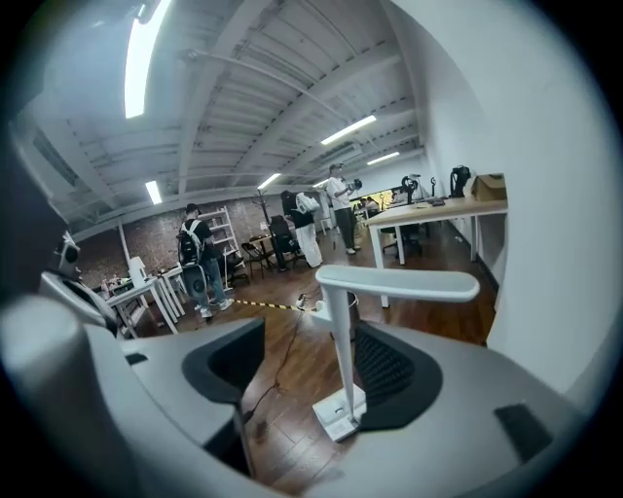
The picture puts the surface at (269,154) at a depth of 368 cm.
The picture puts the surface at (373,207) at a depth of 488 cm.
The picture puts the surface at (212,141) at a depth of 226 cm.
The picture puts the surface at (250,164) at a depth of 337 cm.
